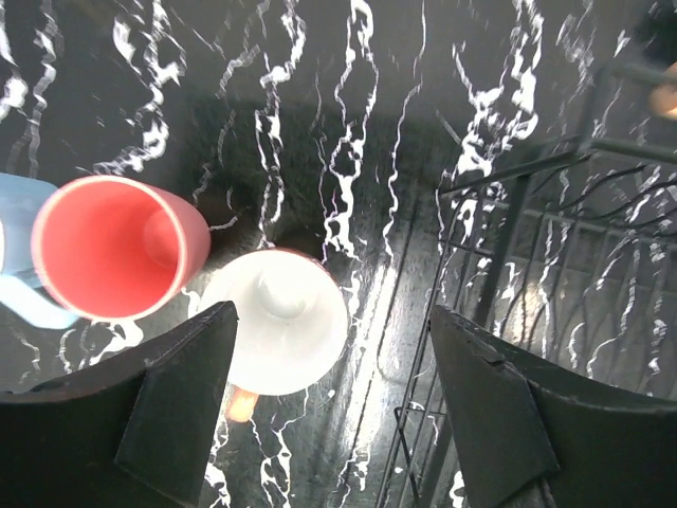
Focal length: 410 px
> Next, the distance between point (404, 466) and point (568, 144). In cm, please. Tell me briefly.
Measured point to point, point (404, 466) and point (568, 144) are 29.9 cm apart.
> Next, the distance between point (40, 32) and point (533, 70). In cm, please. Tell me briefly.
Measured point to point, point (40, 32) and point (533, 70) are 37.2 cm apart.
> Next, the distance between point (91, 142) and point (102, 178). In cm, please. Tell me briefly.
Measured point to point, point (91, 142) and point (102, 178) are 12.7 cm apart.
> Is the gap between the camera and point (330, 473) smaller than 10 cm?
nope
> Distance of point (40, 32) from the lens? In cm, please. Tell me briefly.
The camera sees point (40, 32) at a depth of 29.9 cm.
> the depth at point (91, 142)? In cm, please. Tell me briefly.
The range from the camera to point (91, 142) is 30.9 cm.
